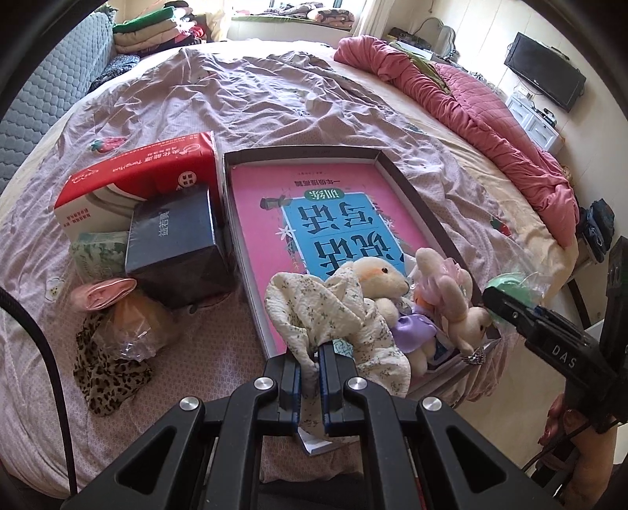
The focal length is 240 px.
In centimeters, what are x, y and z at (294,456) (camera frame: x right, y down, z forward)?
(-1.3, 14.2, 14.8)

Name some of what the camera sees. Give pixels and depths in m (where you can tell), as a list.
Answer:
- floral scrunchie (314, 310): 0.106 m
- plush rabbit (376, 278): 0.165 m
- dark screen (546, 77)

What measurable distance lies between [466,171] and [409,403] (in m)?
0.50

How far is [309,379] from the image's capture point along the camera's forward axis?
98mm

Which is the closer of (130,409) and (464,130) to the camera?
(130,409)

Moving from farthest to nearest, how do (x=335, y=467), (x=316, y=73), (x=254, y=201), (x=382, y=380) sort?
(x=316, y=73), (x=254, y=201), (x=335, y=467), (x=382, y=380)

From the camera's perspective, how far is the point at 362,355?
0.11 m

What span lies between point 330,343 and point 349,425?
41 mm

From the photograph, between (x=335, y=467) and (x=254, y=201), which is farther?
(x=254, y=201)

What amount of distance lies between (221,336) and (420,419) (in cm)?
16.4

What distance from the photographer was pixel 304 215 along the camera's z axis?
0.25 metres

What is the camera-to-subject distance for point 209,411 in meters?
0.07

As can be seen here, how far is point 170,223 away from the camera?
0.16 meters

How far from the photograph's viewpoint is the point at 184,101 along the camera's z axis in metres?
0.35

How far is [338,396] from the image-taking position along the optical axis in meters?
0.07

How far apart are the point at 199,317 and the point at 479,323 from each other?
0.24 metres

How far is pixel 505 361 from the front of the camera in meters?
0.24

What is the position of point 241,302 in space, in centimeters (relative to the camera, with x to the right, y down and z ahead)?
(-6.0, 2.4, 20.0)
